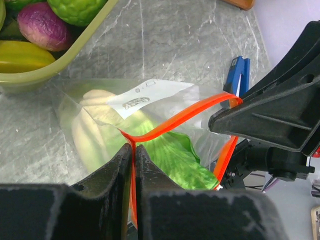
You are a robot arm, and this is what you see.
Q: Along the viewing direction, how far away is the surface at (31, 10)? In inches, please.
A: 10.2 in.
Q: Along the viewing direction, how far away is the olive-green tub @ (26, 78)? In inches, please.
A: 7.0 in.
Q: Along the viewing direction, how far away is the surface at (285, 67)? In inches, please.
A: 7.6 in.
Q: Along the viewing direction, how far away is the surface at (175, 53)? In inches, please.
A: 19.2 in.
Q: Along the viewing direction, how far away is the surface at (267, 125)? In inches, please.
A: 7.8 in.
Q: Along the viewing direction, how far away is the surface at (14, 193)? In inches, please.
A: 1.2 in.
